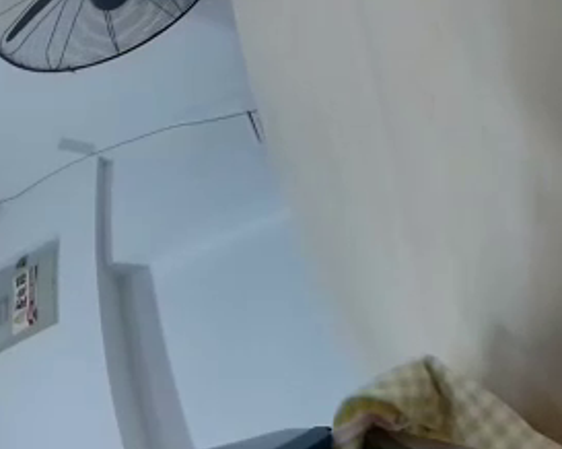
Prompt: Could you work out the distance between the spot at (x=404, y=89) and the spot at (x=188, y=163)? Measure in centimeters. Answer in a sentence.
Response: The spot at (x=404, y=89) and the spot at (x=188, y=163) sit about 142.9 centimeters from each other.

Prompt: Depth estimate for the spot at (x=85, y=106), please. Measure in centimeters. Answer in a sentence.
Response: Looking through the camera, the spot at (x=85, y=106) is about 140.0 centimeters away.

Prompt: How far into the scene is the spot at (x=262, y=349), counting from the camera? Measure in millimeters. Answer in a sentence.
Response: The z-distance from the camera to the spot at (x=262, y=349) is 1020 millimeters.

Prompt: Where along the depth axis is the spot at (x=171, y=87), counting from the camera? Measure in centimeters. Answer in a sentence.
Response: The distance from the camera to the spot at (x=171, y=87) is 147.0 centimeters.

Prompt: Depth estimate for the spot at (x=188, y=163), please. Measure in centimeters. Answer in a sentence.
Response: Measured from the camera, the spot at (x=188, y=163) is 144.6 centimeters away.

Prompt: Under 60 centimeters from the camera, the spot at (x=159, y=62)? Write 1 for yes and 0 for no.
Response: 0

